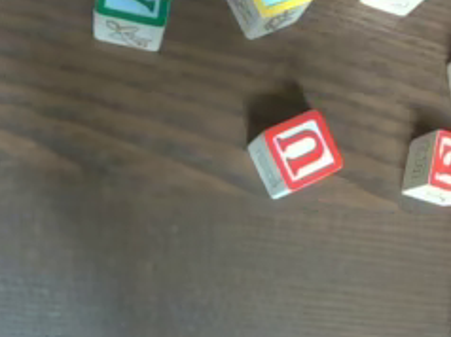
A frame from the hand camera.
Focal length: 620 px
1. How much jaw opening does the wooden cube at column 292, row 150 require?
3.9 centimetres wide.
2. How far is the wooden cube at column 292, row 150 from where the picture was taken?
That's 27.9 centimetres.
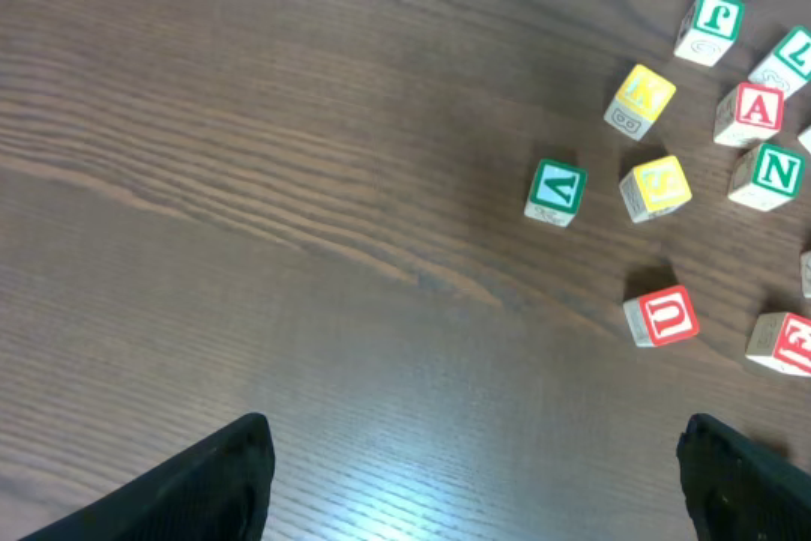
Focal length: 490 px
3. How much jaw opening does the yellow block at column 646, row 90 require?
2.9 centimetres wide.
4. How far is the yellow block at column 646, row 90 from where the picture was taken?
That's 30.9 centimetres.
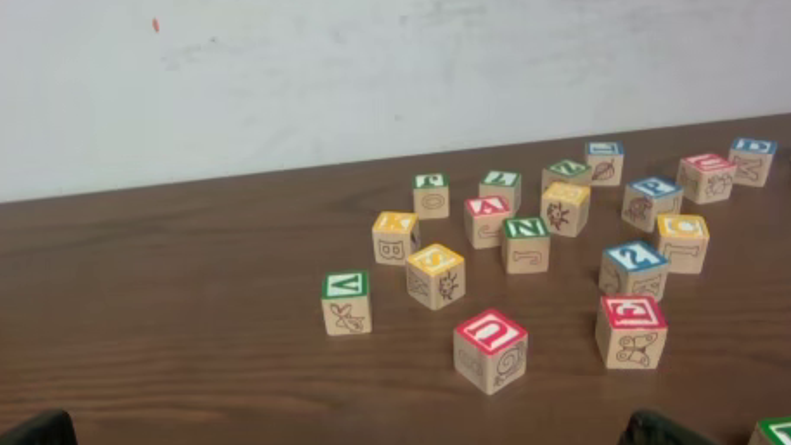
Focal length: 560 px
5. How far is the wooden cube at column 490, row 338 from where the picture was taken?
That's 31.0 centimetres.
